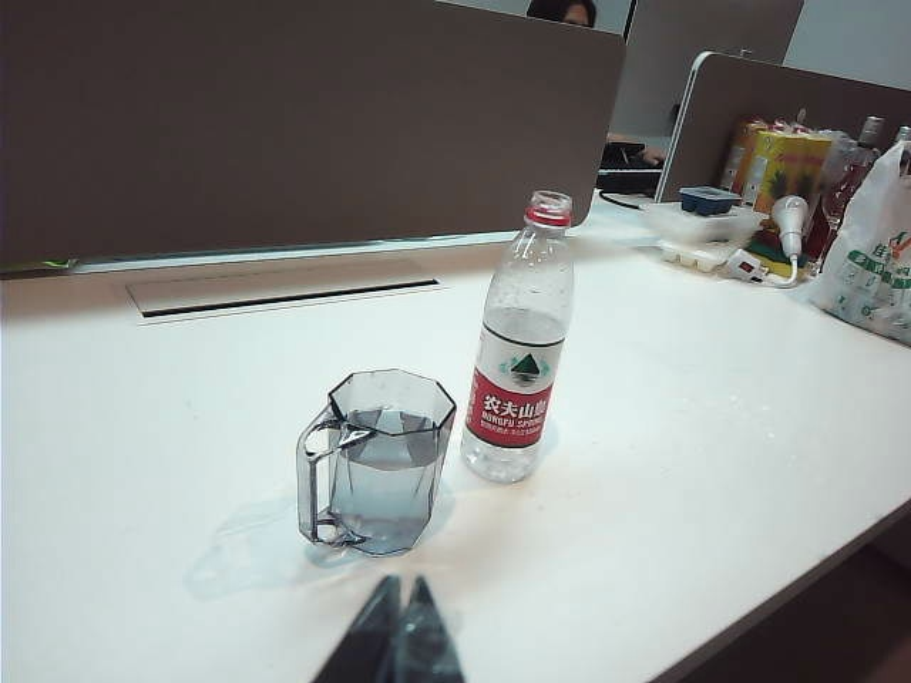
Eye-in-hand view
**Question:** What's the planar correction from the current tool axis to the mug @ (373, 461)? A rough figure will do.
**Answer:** 5 cm left, 17 cm down.

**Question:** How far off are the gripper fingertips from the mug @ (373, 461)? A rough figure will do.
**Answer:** About 30 cm.

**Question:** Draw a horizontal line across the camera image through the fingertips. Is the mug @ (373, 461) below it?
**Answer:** No.

